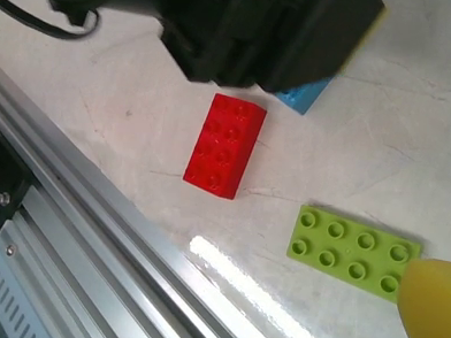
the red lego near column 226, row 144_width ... 36 millimetres
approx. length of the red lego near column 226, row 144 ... 63 millimetres
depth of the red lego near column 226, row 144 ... 292 millimetres
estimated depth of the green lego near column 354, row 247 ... 238 millimetres
